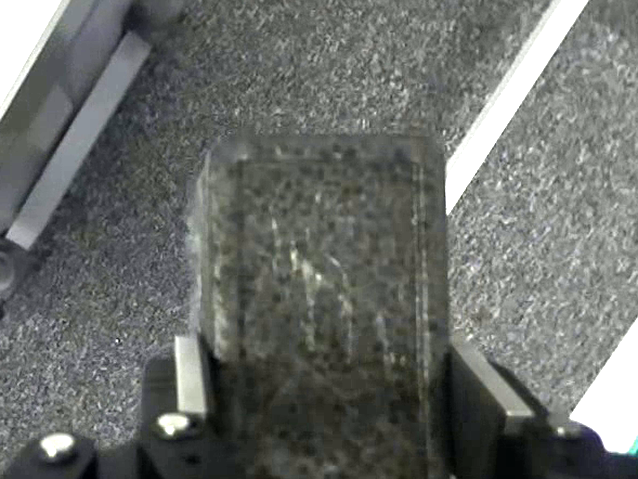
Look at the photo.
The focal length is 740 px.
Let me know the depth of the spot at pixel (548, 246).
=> 132.3 centimeters
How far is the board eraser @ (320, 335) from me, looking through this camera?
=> 15.8 centimeters
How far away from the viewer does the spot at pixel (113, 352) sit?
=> 116.1 centimeters
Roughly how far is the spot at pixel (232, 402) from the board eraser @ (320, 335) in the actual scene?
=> 2.3 centimeters
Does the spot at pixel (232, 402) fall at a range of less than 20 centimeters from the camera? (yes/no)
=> yes
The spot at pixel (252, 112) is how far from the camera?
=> 119.7 centimeters
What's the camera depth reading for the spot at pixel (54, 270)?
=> 113.4 centimeters
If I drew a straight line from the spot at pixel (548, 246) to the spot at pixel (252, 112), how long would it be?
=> 53.8 centimeters
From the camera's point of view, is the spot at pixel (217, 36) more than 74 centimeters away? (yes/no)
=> yes
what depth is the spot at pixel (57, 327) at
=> 113.9 centimeters
